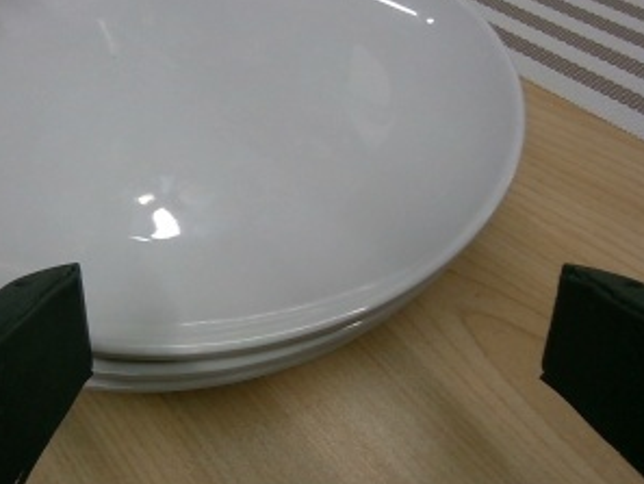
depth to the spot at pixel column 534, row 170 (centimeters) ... 17.6
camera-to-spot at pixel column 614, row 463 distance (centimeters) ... 12.0
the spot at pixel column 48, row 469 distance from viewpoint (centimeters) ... 10.4
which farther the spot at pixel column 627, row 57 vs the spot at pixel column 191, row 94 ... spot at pixel column 627, row 57
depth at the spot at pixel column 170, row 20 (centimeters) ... 18.1
